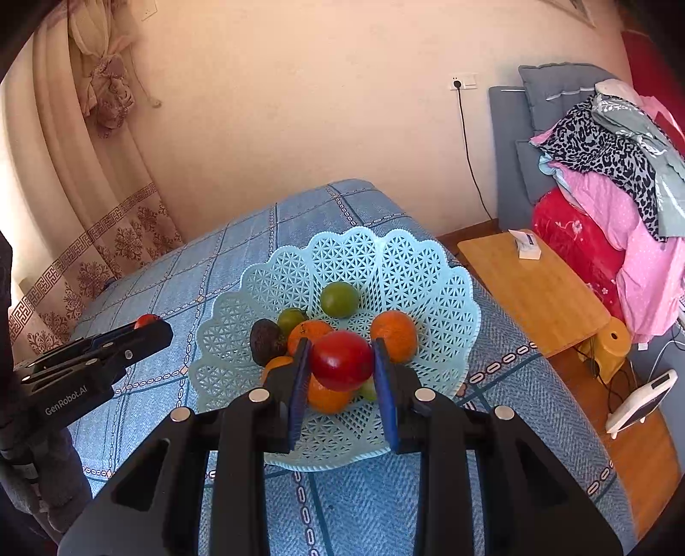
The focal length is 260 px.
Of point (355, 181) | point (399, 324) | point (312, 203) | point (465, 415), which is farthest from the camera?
point (355, 181)

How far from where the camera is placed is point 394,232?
0.764 ft

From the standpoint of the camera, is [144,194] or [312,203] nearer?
[312,203]

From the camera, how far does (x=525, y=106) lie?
86.4 cm

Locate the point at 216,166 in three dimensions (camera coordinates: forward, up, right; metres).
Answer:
(1.000, 0.510, -0.546)

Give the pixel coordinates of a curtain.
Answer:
[85,214]

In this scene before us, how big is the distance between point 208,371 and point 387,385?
0.150 meters

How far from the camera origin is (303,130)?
0.989 m

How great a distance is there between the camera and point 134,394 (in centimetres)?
23.6

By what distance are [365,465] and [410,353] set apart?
3.23 inches

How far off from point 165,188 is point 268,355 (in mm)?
1214

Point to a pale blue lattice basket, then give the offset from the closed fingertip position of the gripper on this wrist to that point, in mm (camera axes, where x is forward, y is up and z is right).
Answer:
(385, 265), offset (115, 51, 42)

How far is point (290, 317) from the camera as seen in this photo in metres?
0.221

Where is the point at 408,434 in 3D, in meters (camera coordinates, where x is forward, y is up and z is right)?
(0.062, -0.043, 0.019)

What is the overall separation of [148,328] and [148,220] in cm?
118.5

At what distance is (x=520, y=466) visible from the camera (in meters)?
0.041

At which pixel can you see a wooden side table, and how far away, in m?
[531, 287], 0.705 m

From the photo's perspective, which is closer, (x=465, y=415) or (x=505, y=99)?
(x=465, y=415)

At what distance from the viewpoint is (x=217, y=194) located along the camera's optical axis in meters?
1.076

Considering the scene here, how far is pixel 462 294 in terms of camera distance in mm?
167
